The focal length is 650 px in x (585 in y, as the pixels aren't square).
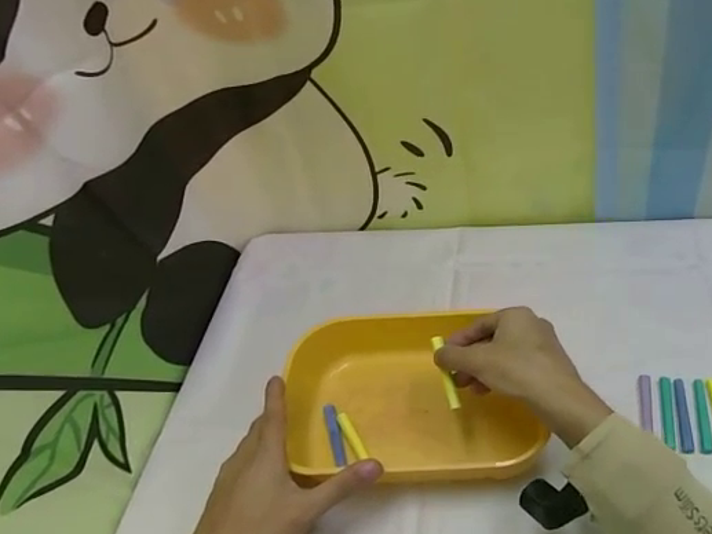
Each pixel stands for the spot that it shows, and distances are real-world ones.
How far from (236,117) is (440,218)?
260 mm

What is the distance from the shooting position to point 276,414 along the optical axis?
1.928ft

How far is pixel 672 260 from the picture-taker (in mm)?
680

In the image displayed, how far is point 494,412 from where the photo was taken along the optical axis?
24.14 inches

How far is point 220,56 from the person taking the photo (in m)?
0.63

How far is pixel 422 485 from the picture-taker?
58.1 cm

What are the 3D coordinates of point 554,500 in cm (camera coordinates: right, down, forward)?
(13.7, 18.0, 44.8)

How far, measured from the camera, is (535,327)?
1.593 feet

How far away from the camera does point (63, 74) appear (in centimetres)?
57.4

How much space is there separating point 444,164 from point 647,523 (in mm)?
444

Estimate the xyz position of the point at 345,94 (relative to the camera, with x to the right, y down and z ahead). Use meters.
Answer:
(-0.011, -0.189, 0.639)

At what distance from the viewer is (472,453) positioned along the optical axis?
0.60 metres

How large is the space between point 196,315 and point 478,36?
0.45 m

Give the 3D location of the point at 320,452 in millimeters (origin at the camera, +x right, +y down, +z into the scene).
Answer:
(-28, 186, 631)

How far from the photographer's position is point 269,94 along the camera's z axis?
670 mm

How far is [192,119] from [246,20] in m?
0.14
